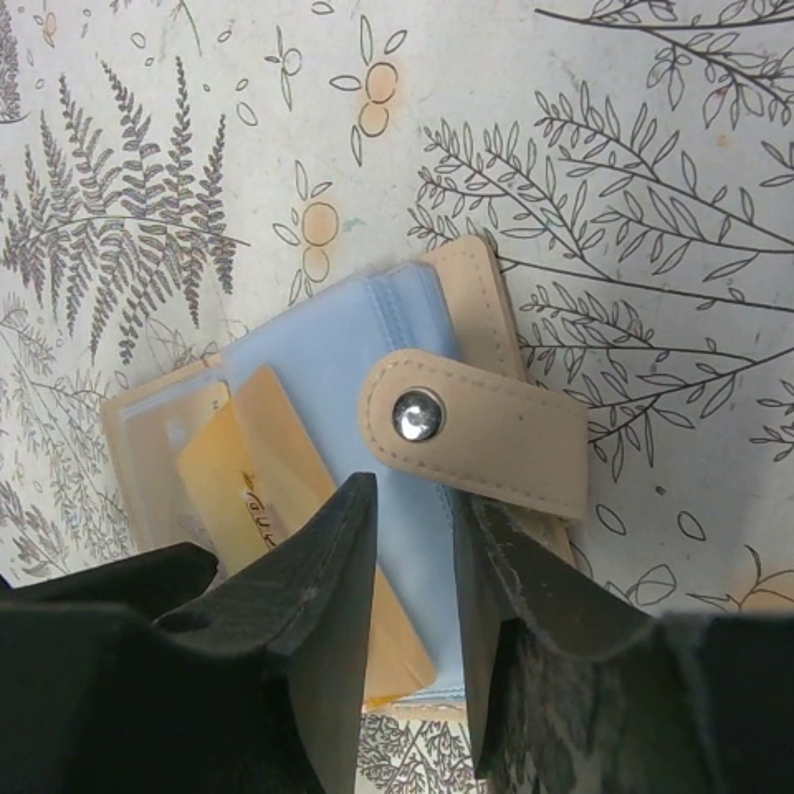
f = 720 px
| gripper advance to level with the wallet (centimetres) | 3.0 |
